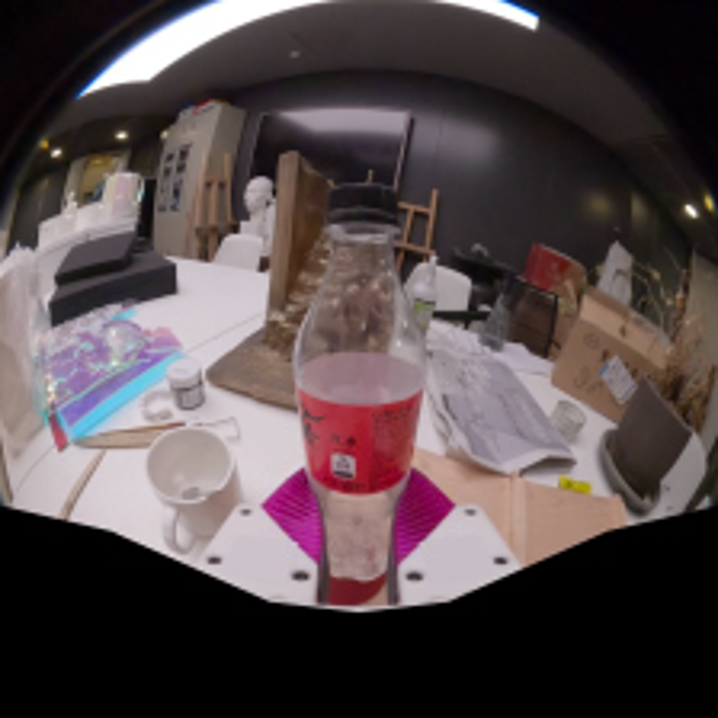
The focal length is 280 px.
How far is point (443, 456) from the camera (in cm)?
37.6
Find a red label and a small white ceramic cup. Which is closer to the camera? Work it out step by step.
Red label: at (350, 450), depth ≈ 9.3 cm
Small white ceramic cup: at (193, 472), depth ≈ 24.1 cm
Depths: 9.3 < 24.1
Answer: red label
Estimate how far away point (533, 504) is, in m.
0.300
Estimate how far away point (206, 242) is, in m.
2.262
